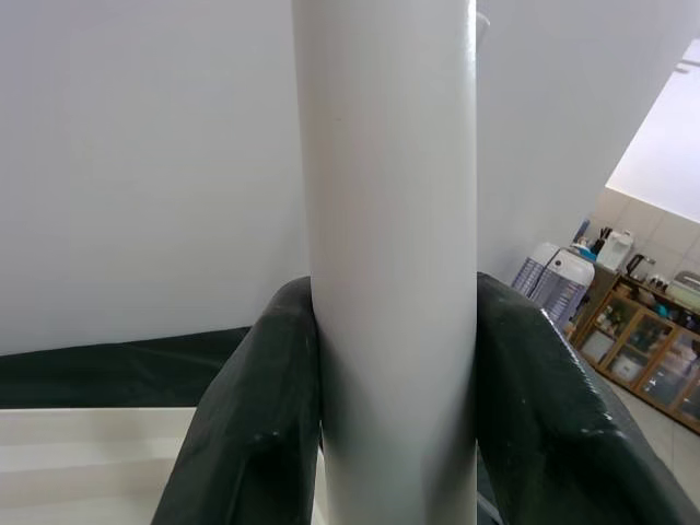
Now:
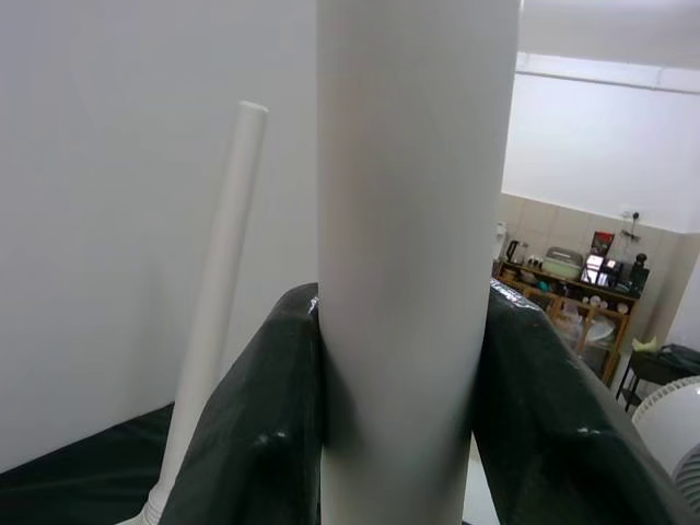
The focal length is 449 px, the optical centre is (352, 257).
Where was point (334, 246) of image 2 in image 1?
moved
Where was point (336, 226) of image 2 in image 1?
moved
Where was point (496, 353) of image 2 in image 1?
on the gripper
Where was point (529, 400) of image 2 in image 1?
on the gripper
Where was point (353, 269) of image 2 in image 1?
moved
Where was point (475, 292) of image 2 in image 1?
moved
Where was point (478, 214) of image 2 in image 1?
moved
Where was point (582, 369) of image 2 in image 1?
on the gripper
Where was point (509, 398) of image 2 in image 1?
on the gripper
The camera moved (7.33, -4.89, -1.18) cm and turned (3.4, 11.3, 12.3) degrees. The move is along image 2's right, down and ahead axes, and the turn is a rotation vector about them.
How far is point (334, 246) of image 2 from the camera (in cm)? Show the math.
Match in image 1: it moved, so can't triangulate
Estimated depth: about 6.6 cm
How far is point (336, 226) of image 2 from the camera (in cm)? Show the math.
Match in image 1: it moved, so can't triangulate
Estimated depth: about 6.5 cm
